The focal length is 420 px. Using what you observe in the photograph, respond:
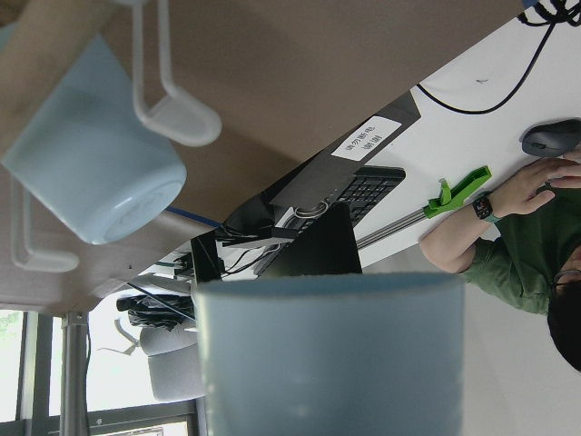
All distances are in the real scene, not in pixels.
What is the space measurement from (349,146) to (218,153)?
0.177 m

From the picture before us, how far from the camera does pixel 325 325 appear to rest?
0.158 meters

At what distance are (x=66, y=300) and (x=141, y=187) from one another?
0.616 metres

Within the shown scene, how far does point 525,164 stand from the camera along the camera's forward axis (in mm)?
819

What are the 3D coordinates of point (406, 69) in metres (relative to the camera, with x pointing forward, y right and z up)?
(0.370, 0.101, 0.130)

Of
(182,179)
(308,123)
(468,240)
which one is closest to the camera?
(182,179)

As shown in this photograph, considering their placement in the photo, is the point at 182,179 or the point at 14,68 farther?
the point at 182,179

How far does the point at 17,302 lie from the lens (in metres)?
0.654

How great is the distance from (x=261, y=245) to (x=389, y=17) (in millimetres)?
525

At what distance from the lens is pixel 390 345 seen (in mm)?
161

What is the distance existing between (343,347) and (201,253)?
0.531 meters

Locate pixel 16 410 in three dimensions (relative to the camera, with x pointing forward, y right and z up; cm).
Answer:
(183.6, -121.0, -85.2)

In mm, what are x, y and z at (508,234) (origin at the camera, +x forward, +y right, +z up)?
(1060, 549, -46)

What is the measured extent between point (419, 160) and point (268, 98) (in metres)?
0.427

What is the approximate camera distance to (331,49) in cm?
33.4

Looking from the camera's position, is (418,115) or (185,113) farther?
(418,115)

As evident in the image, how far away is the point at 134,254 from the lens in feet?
1.933

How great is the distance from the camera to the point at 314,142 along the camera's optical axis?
439mm

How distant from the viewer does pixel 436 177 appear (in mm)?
789

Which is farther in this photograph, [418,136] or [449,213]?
[449,213]

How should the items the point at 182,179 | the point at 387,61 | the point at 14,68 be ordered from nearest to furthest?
the point at 14,68 < the point at 182,179 < the point at 387,61

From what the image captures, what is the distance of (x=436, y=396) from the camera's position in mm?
166

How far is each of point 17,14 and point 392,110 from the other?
0.359 metres
